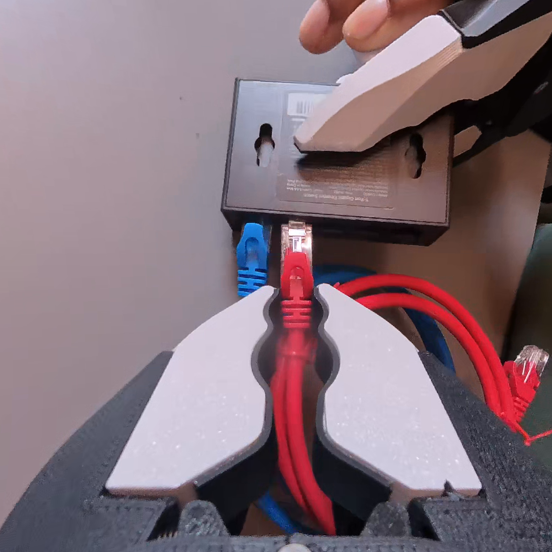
| sensor-to-black switch at (332,191) distance | 138 millimeters |
| the surface at (231,210) depth estimate | 139 millimeters |
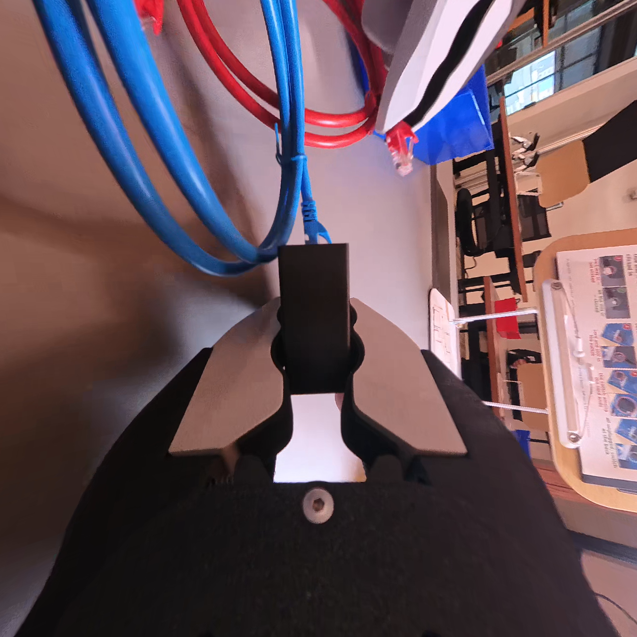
| sensor-to-blue bin at (458,131) distance | 351 millimeters |
| the surface at (267,50) depth estimate | 189 millimeters |
